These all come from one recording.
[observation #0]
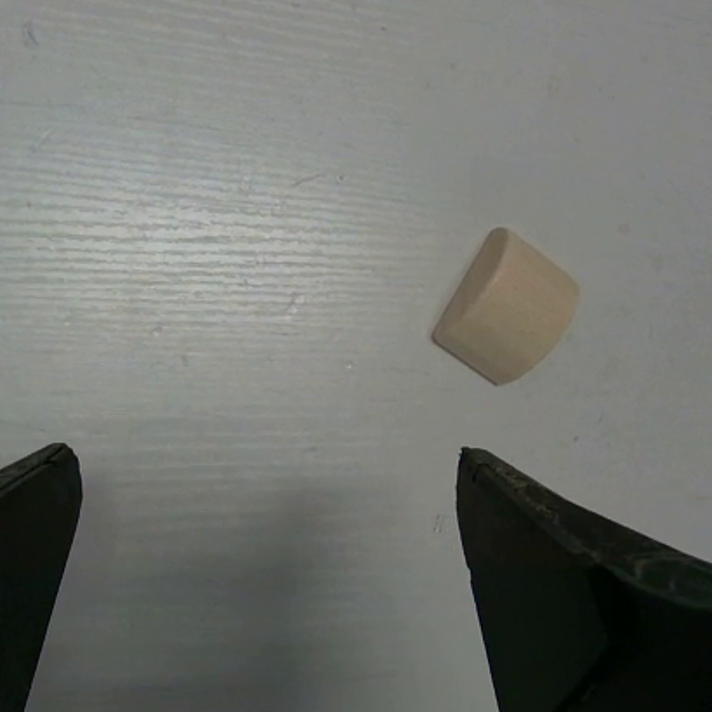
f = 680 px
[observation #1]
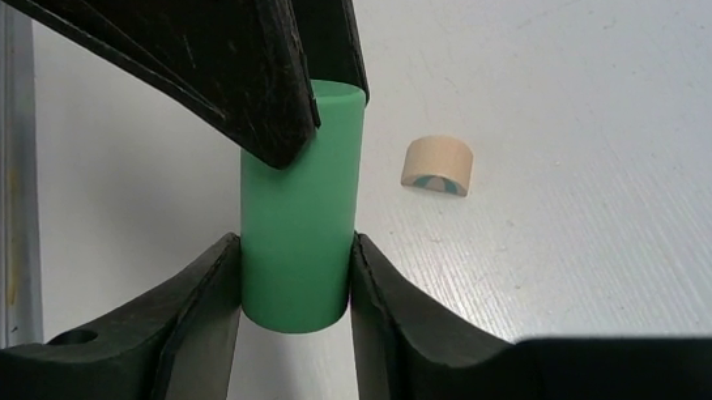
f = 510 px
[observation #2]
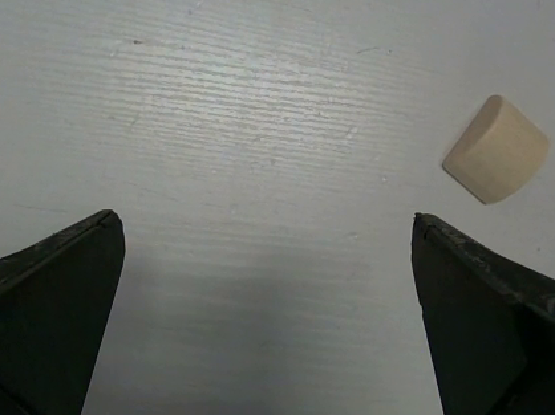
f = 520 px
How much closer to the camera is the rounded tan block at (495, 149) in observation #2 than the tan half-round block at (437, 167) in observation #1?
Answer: 0.099 meters
